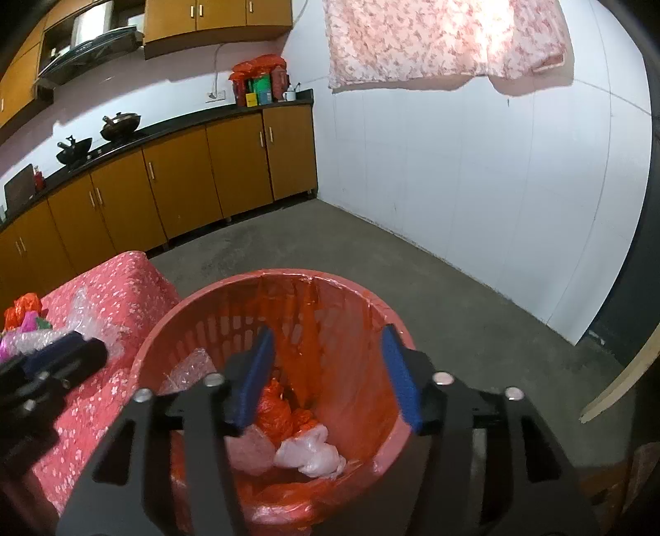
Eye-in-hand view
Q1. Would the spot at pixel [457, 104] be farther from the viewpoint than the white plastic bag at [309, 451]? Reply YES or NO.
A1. YES.

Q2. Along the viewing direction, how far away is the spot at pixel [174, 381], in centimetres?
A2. 21.2 cm.

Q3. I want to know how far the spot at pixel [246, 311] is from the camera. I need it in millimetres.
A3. 329 mm.

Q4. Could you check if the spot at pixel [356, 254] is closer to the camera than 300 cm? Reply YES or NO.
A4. YES.

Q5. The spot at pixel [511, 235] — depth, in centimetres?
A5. 80.3 cm.

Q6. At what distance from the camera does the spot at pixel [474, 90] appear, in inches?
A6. 26.0 in.

